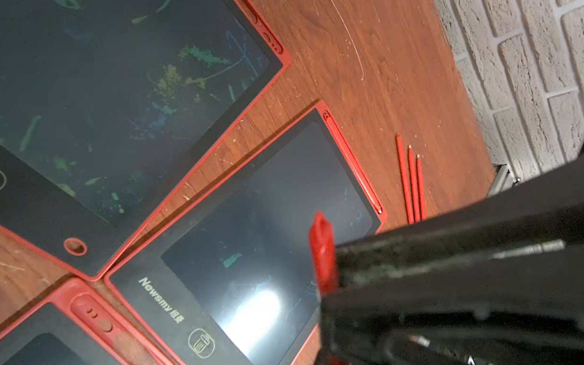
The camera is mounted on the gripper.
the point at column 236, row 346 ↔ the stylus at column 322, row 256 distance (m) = 0.19
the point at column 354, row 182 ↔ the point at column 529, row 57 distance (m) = 0.39
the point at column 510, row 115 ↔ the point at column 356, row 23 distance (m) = 0.36
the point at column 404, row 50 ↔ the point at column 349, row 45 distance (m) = 0.11
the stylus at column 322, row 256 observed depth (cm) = 8
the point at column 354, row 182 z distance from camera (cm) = 33
